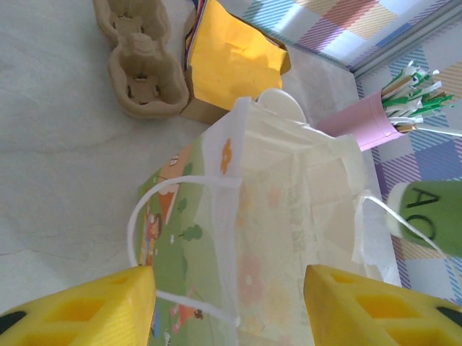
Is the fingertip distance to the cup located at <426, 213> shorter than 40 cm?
yep
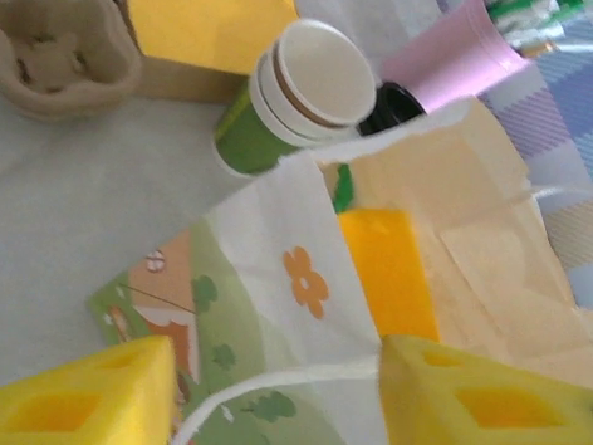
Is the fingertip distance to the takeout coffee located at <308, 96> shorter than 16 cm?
nope
